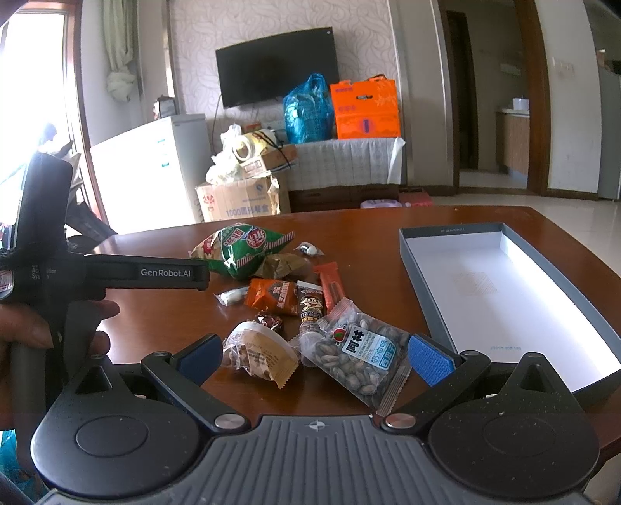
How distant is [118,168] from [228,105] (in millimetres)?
988

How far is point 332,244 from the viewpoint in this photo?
470 millimetres

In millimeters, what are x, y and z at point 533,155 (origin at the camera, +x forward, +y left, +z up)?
(2043, -2092, 1051)

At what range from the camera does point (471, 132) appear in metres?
2.931

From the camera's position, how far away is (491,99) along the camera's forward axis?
2.677 meters

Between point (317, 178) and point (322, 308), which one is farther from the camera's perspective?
point (317, 178)

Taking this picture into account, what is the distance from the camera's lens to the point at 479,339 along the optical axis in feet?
0.780

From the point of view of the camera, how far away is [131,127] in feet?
6.762

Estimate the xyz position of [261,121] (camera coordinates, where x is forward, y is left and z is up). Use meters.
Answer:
(2.075, 0.436, 1.147)

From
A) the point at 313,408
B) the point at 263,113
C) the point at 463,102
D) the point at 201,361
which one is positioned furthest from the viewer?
the point at 463,102

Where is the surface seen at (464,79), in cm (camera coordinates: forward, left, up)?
(263.5, -180.3, 226.0)

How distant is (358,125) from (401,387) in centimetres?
177.5

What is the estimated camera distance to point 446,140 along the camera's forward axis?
196.2 cm

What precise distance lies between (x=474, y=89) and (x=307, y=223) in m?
3.522

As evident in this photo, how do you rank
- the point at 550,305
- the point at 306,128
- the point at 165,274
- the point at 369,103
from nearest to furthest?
the point at 165,274, the point at 550,305, the point at 369,103, the point at 306,128

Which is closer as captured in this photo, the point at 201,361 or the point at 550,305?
the point at 201,361

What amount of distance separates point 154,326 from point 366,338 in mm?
267

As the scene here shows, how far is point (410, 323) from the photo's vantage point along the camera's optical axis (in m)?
0.284

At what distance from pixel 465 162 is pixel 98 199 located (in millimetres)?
3913

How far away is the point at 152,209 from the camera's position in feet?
5.953

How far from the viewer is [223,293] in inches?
14.14

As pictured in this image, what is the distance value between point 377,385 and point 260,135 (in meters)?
1.598

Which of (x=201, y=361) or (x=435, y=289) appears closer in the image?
(x=201, y=361)
